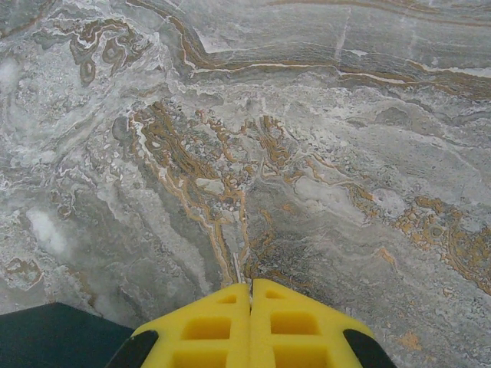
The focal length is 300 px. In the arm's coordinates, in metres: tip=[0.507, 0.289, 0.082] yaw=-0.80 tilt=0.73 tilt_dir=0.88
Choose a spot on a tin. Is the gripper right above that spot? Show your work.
Tin: at (54, 333)
Going straight down, the gripper lands at: (261, 286)
Offset right in the picture: about -0.094 m
Offset up in the picture: about -0.020 m
Picture right, in the arm's axes = (cos(yaw), sin(yaw)) = (cos(-0.80), sin(-0.80)) = (0.697, -0.717)
Picture up, in the arm's axes = (-sin(yaw), cos(yaw)) = (0.717, 0.697)
Move = offset right * picture right + offset up * picture up = -0.094 * (0.697, -0.717) + (-0.020) * (0.717, 0.697) = (-0.080, 0.053) m
Goal = tip + move = (0.507, 0.289) + (-0.080, 0.053) = (0.427, 0.342) m
Distance to move = sqrt((-0.080)^2 + 0.053^2) = 0.096 m
Lined up (within 0.02 m)? 0.096 >= 0.02, so no
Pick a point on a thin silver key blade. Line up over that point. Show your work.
Thin silver key blade: at (236, 270)
Going straight down, the gripper lands at: (261, 286)
Offset right in the picture: about -0.013 m
Offset up in the picture: about 0.008 m
Picture right, in the arm's axes = (cos(yaw), sin(yaw)) = (cos(-0.80), sin(-0.80)) = (0.697, -0.717)
Picture up, in the arm's axes = (-sin(yaw), cos(yaw)) = (0.717, 0.697)
Move = offset right * picture right + offset up * picture up = -0.013 * (0.697, -0.717) + 0.008 * (0.717, 0.697) = (-0.003, 0.015) m
Goal = tip + move = (0.507, 0.289) + (-0.003, 0.015) = (0.504, 0.304) m
Distance to move = sqrt((-0.003)^2 + 0.015^2) = 0.015 m
Already lined up (within 0.02 m)? 0.015 < 0.02, so yes
